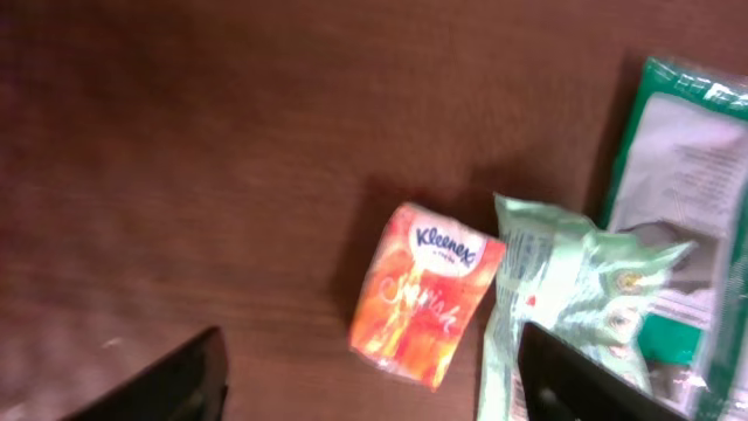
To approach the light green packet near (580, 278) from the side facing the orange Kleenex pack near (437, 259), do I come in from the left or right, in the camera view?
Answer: left
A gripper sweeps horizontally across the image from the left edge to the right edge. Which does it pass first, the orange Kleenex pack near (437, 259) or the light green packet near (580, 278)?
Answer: the orange Kleenex pack
